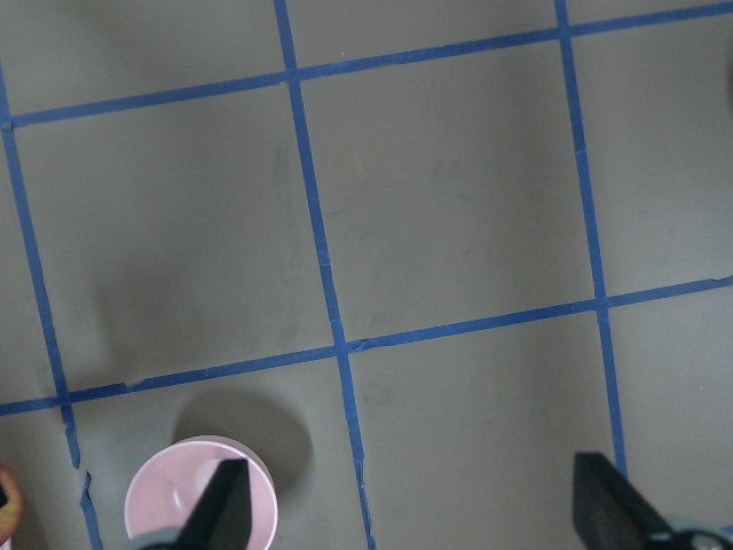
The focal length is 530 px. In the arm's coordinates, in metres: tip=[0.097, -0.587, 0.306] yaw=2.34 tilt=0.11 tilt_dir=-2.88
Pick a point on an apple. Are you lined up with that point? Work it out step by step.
Apple: at (12, 512)
Spot straight below the gripper: (368, 338)
Offset right in the picture ≈ -0.266 m
Offset up in the picture ≈ -0.113 m
Picture right, in the arm's axes = (cos(yaw), sin(yaw)) = (cos(2.34), sin(2.34)) = (-0.696, 0.718)
Picture up, in the arm's axes = (-sin(yaw), cos(yaw)) = (-0.718, -0.696)
Move = offset right * picture right + offset up * picture up = -0.266 * (-0.696, 0.718) + (-0.113) * (-0.718, -0.696) = (0.266, -0.112) m
Goal = tip + move = (0.097, -0.587) + (0.266, -0.112) = (0.363, -0.699) m
Length of the move = sqrt(0.266^2 + (-0.112)^2) = 0.289 m
Lined up (within 0.02 m)? 0.289 >= 0.02, so no
